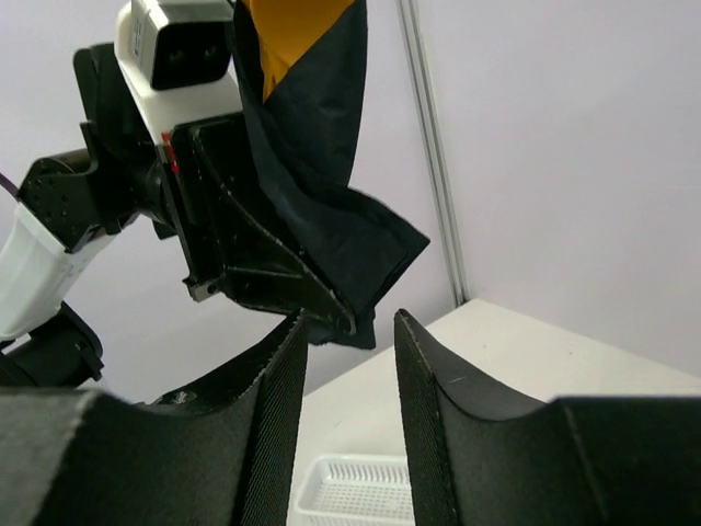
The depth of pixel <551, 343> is 33.5 inches.
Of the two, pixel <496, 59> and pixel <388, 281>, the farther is pixel <496, 59>.
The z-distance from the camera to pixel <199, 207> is 8.6 inches.
